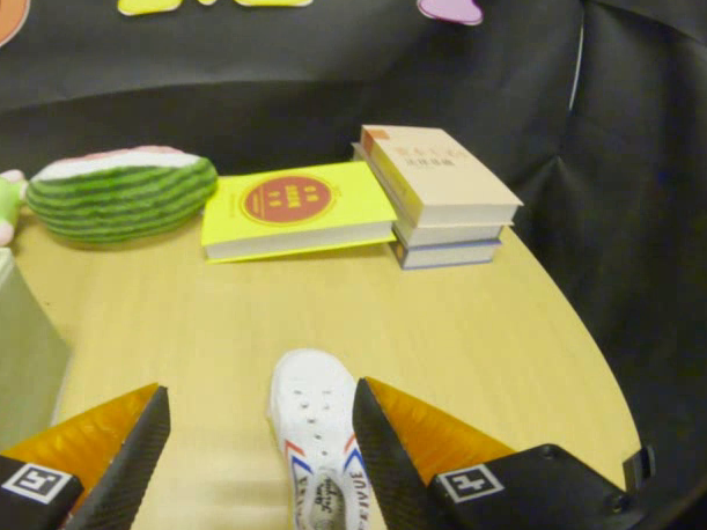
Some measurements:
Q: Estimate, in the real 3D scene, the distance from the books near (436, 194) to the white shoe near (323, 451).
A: They're about 36.4 centimetres apart.
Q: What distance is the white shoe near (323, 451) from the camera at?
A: I'd say 26.1 centimetres.
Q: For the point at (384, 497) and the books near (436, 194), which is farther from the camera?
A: That would be the books near (436, 194).
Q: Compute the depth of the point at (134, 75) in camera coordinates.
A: It's 49.3 centimetres away.
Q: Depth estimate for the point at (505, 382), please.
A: It's roughly 40.8 centimetres from the lens.
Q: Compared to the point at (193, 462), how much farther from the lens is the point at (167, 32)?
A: by 18.9 centimetres
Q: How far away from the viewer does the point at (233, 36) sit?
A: It's about 50.8 centimetres away.
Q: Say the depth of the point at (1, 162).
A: Maybe 48.3 centimetres.
